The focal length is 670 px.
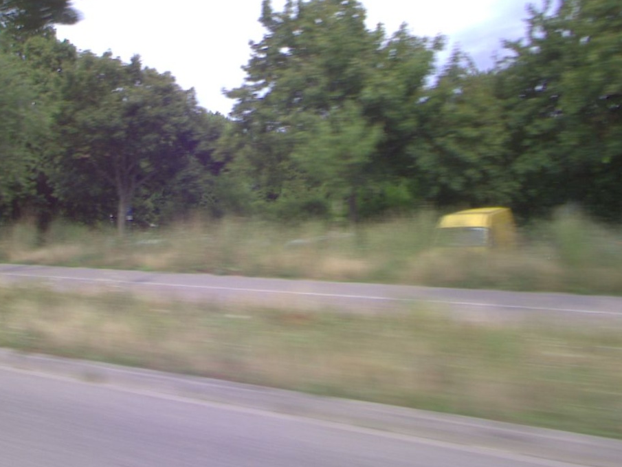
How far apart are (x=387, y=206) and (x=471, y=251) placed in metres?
22.3

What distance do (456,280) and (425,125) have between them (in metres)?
18.4

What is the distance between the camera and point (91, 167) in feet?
116

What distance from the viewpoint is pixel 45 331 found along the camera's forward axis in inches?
268

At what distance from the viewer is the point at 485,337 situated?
677 cm

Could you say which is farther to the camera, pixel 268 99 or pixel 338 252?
pixel 268 99

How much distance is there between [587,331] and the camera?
23.1 feet

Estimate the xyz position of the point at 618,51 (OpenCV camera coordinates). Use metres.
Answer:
(9.53, -5.56, 23.04)

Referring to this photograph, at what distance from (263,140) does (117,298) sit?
20.6 metres

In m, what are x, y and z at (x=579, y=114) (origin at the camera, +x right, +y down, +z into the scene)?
(10.42, -4.57, 28.73)

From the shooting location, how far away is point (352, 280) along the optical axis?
12.0m

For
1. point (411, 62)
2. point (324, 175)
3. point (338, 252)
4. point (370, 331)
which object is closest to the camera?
point (370, 331)

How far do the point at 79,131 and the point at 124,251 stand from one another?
673 inches

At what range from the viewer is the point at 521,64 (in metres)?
29.1

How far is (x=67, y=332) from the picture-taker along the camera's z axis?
22.3ft

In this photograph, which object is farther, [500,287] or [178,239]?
[178,239]

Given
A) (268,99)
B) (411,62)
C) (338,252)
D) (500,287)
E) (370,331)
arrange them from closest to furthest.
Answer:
(370,331) < (500,287) < (338,252) < (411,62) < (268,99)

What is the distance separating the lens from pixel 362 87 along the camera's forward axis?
24402 millimetres

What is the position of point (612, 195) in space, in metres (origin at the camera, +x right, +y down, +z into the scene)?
(12.03, -1.51, 29.91)

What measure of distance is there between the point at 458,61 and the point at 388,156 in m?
4.41

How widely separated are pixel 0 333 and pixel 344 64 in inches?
789

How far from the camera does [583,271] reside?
11.1 metres

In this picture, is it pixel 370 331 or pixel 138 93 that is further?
pixel 138 93
